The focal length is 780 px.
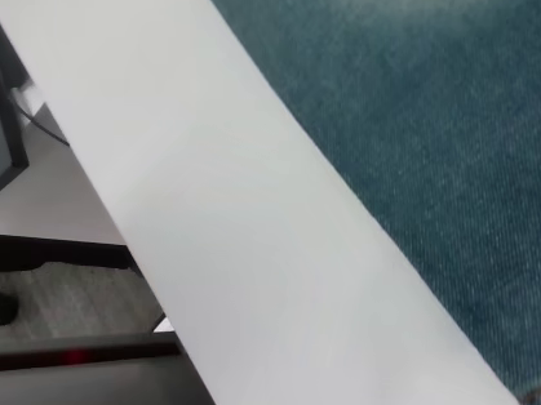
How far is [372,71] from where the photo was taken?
0.261 m

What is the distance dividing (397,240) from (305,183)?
0.042 meters

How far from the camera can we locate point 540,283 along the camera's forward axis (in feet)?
0.737

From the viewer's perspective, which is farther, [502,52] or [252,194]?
[252,194]

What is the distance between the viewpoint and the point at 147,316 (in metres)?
1.438

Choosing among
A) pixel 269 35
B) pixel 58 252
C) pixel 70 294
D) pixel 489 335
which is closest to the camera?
pixel 489 335

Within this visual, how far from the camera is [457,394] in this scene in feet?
0.788

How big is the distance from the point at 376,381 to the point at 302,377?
0.028m

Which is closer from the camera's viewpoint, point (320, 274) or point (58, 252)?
point (320, 274)

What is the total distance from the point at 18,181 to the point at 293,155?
534mm

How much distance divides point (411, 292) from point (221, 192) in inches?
3.36

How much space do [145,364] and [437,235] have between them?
0.517m

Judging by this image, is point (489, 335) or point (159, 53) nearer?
point (489, 335)

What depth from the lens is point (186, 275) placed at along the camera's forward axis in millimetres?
304

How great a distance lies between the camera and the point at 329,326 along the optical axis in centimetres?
26.6

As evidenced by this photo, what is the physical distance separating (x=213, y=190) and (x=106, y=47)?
0.294ft

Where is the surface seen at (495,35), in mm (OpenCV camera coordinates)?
(69, -51, 238)

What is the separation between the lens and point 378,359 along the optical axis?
25.6 centimetres

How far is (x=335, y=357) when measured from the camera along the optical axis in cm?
26.5

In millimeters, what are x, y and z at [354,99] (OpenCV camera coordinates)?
(29, -35, 264)

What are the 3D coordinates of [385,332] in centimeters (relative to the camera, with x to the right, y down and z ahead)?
(3.7, 4.2, 25.5)

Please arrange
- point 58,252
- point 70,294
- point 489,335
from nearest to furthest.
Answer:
point 489,335 < point 58,252 < point 70,294

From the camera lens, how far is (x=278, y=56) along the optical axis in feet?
0.931
